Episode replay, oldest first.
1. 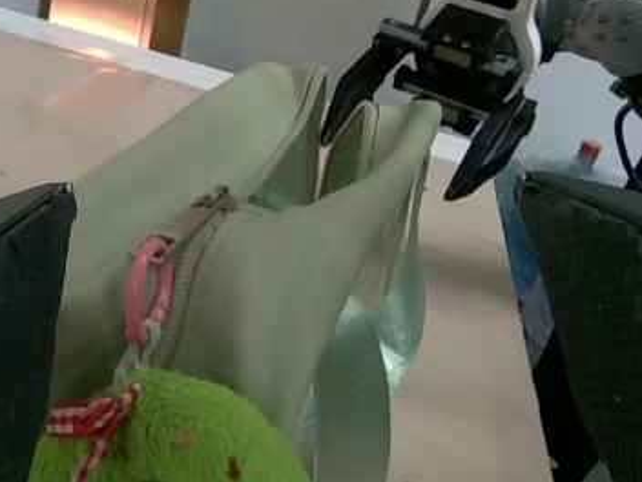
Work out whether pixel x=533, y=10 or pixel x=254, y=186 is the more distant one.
Pixel x=533, y=10.
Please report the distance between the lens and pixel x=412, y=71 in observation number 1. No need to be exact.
About 15 in.
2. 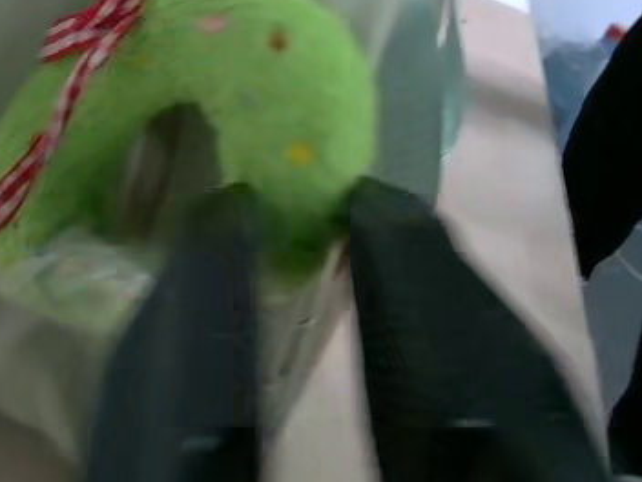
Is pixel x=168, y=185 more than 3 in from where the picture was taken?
Yes.
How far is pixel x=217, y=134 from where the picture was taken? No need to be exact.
About 4 in.
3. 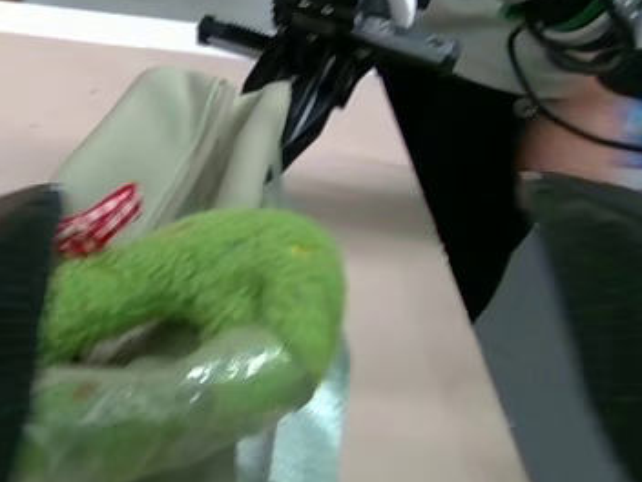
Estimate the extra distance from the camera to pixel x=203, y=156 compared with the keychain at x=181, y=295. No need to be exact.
About 4 in.
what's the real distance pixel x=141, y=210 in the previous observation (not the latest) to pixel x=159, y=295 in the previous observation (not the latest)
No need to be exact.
About 2 in.
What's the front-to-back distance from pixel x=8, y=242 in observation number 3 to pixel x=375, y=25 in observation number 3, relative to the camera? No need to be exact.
About 9 in.
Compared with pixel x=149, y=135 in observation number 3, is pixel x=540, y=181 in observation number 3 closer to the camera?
Yes.
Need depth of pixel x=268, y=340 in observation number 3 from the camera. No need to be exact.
About 5 in.
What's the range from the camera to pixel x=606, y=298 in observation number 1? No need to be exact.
About 3 in.
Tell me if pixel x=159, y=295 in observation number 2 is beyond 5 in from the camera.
No.
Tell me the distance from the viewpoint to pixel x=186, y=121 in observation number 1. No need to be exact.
About 10 in.
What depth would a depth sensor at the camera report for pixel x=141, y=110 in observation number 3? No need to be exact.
About 9 in.
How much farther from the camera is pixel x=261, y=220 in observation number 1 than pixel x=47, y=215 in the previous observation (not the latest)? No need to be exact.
3 in.
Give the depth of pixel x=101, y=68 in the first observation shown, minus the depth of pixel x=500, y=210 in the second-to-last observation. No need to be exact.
14 in.
